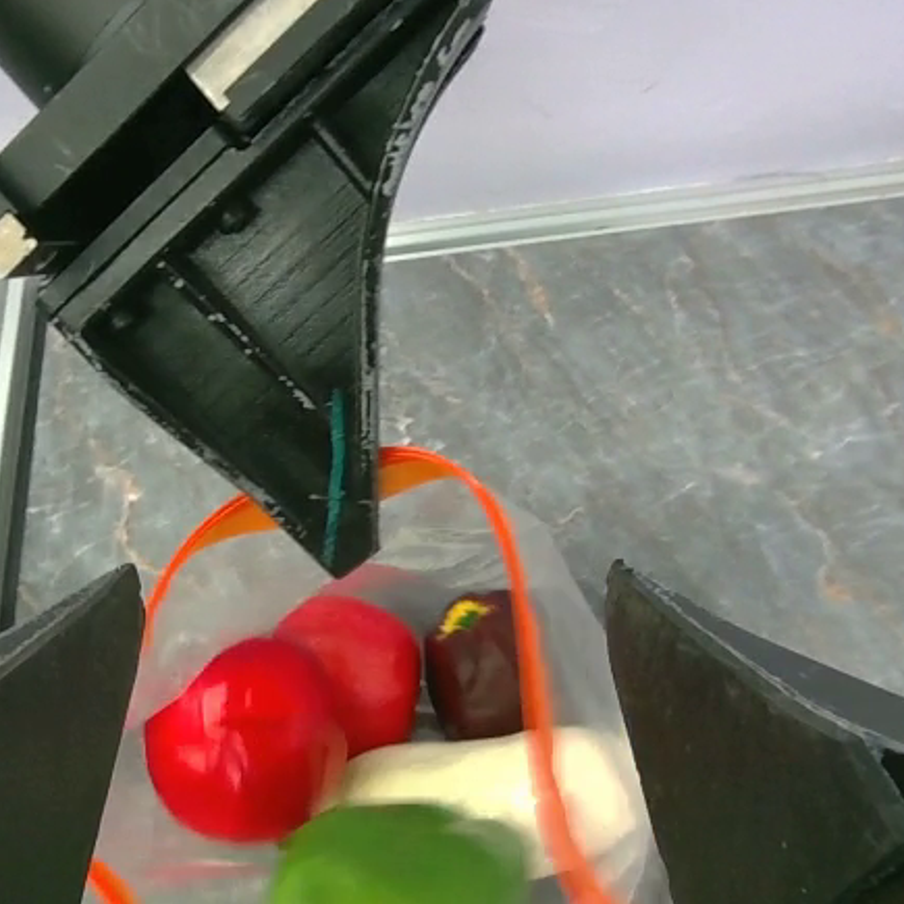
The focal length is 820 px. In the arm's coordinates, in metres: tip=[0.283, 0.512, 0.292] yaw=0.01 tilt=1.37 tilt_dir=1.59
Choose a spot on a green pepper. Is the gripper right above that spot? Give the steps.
Green pepper: at (387, 896)
Where the gripper would land: (393, 765)
Error right in the picture ≈ -0.001 m
Error up in the picture ≈ -0.046 m
Picture right, in the arm's axes = (cos(yaw), sin(yaw)) = (cos(0.01), sin(0.01)) = (1.000, 0.010)
Picture up, in the arm's axes = (-sin(yaw), cos(yaw)) = (-0.010, 1.000)
Move = error right · picture right + error up · picture up = -0.001 · (1.000, 0.010) + (-0.046) · (-0.010, 1.000) = (-0.001, -0.046) m
New position = tip + move = (0.283, 0.512) + (-0.001, -0.046) = (0.282, 0.466) m
Distance to move = √((-0.001)² + (-0.046)²) = 0.046 m
Lined up (within 0.02 m)? 0.046 ≥ 0.02, so no
